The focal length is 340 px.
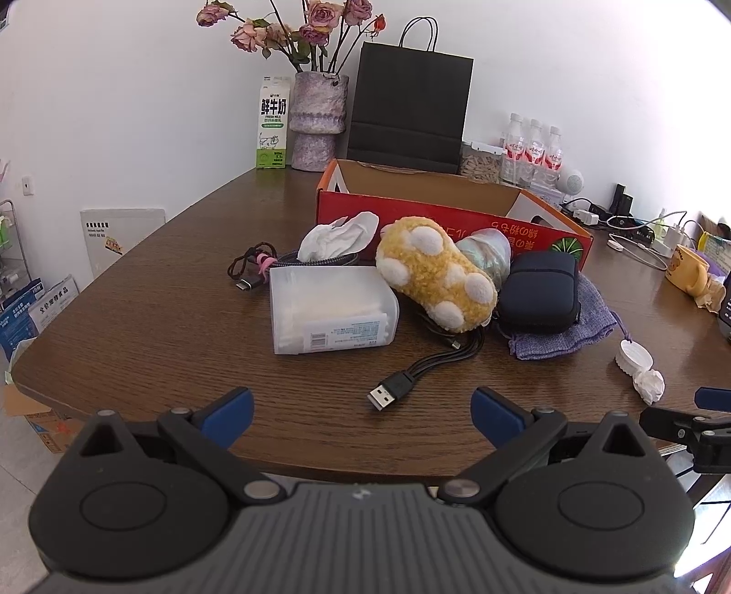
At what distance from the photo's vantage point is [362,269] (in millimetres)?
254

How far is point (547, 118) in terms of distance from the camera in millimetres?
725

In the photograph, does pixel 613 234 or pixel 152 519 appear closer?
pixel 152 519

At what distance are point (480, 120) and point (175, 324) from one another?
84.3 centimetres

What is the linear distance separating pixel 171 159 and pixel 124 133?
21.4 centimetres

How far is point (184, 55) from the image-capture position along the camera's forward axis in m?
0.659

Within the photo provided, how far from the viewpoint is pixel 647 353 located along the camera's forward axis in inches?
9.64

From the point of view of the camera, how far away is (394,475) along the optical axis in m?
0.160

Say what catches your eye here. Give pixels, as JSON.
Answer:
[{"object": "red carton", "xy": [433, 214]}, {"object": "USB cable", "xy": [393, 390]}]

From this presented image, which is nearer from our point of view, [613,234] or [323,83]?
[323,83]

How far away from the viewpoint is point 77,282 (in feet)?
3.477

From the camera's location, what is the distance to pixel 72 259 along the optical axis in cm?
100.7

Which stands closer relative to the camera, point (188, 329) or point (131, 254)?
point (188, 329)

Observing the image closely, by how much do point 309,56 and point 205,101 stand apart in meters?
0.346

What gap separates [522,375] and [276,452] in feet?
0.595

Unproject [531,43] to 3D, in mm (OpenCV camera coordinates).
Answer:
(443, -691, 616)

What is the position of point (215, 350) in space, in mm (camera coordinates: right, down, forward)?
(-104, 31, 223)

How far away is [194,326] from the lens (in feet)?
0.790
